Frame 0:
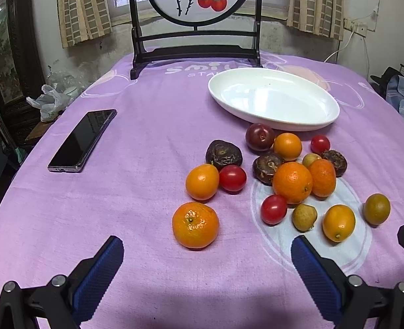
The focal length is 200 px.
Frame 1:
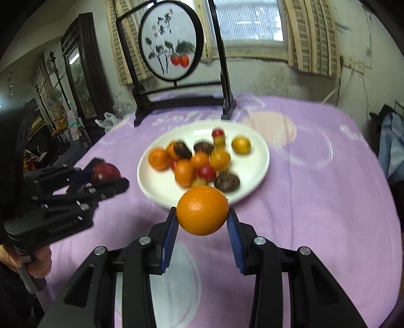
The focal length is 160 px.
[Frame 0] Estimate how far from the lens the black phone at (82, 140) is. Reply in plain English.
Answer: 30.1cm or so.
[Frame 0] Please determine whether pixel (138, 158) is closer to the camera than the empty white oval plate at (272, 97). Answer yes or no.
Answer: Yes.
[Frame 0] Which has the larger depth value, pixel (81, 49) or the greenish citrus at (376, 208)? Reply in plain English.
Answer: Pixel (81, 49) is deeper.
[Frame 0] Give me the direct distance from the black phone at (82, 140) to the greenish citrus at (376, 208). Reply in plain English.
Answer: roughly 43.6cm
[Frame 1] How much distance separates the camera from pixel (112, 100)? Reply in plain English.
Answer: Somewhere near 136.6cm.
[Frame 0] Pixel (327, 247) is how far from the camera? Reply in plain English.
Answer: Roughly 16.8cm.
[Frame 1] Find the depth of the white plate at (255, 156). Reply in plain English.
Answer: Roughly 28.9cm.
